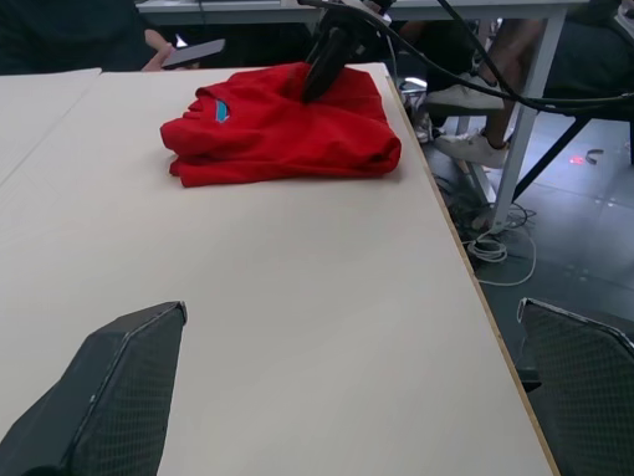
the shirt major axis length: 212 millimetres
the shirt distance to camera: 455 millimetres
